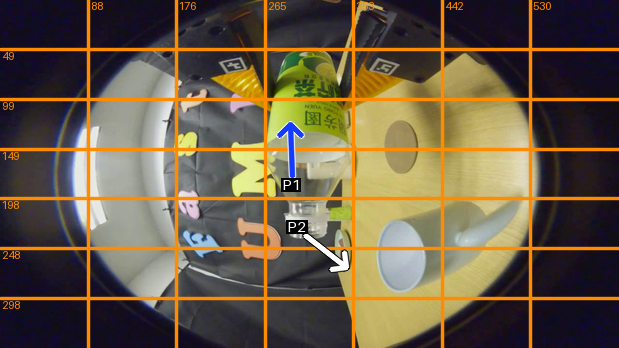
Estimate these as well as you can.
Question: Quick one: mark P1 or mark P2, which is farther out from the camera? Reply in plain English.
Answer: Between mark P1 and mark P2, the one that lies farther from the camera is mark P2.

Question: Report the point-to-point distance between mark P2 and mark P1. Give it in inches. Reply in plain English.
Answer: The actual distance between mark P2 and mark P1 is close to 30.0 inches.

